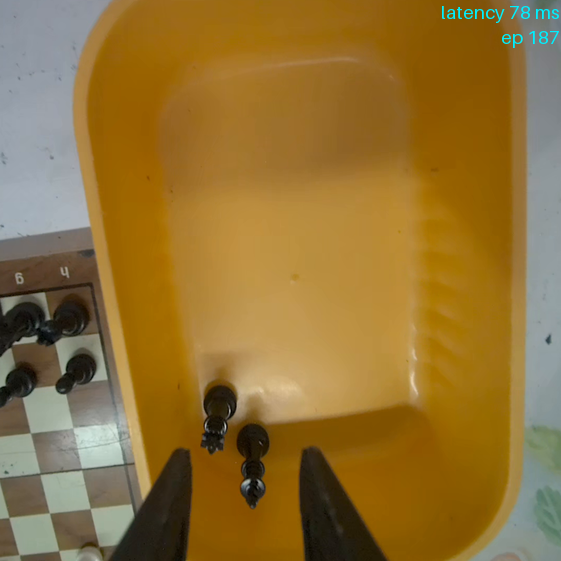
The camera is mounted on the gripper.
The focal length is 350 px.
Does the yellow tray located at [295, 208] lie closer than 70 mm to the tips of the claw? no
